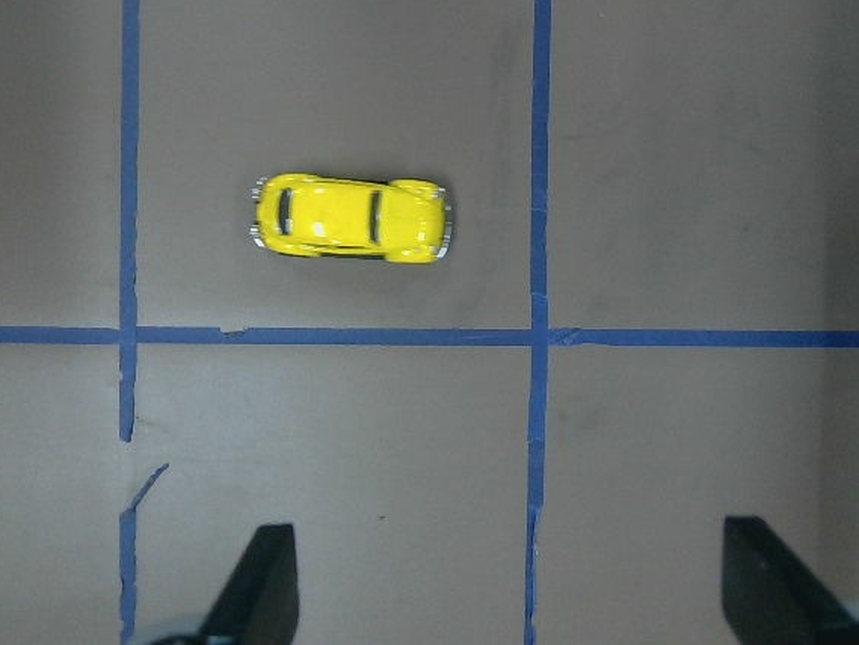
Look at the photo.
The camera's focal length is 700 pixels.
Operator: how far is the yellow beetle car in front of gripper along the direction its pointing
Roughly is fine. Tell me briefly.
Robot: Around 24 centimeters forward.
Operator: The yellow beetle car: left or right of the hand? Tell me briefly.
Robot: Left for the yellow beetle car.
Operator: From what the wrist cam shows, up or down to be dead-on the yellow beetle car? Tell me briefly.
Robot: Looks like up.
